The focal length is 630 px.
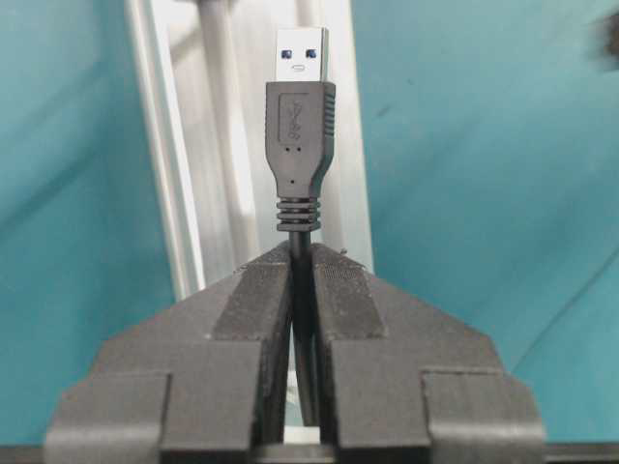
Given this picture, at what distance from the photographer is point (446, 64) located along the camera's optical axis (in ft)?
0.801

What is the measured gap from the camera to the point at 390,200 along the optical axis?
9.49 inches

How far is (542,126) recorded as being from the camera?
27.5 centimetres

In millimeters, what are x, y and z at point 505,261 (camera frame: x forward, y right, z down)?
(277, 88, 9)

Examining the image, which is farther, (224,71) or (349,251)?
(349,251)

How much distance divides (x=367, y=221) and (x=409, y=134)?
5.7 centimetres

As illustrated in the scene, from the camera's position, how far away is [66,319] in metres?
0.187

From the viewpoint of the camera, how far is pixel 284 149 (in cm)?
14.5

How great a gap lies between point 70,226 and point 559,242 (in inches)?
8.51

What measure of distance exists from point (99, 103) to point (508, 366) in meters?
0.211

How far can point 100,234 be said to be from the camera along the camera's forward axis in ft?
0.618

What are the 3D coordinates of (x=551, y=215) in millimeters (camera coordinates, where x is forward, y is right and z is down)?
(287, 112, -12)

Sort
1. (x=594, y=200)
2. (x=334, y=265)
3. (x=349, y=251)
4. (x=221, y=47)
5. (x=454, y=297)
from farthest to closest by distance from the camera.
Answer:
1. (x=594, y=200)
2. (x=454, y=297)
3. (x=349, y=251)
4. (x=221, y=47)
5. (x=334, y=265)

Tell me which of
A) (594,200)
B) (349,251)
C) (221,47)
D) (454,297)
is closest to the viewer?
(221,47)

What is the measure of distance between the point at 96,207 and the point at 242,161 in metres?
0.046

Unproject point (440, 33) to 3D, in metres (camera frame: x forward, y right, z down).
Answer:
(0.241, 0.052, -0.080)

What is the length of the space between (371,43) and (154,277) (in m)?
0.113

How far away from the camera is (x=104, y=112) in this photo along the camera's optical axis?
0.603 feet

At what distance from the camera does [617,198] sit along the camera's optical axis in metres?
0.309

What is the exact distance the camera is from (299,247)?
150 mm

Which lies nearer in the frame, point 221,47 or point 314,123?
point 314,123

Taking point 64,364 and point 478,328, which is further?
point 478,328

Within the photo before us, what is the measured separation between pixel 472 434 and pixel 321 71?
9.5 centimetres
